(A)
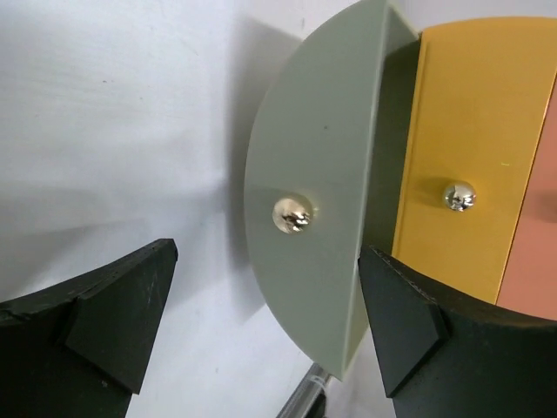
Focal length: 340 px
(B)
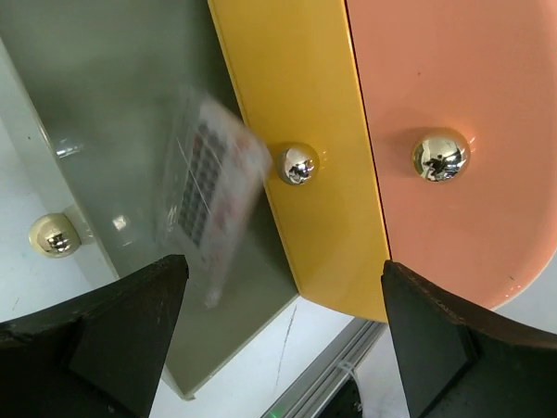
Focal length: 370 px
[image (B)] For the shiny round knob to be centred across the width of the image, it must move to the right.
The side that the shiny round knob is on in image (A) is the right.
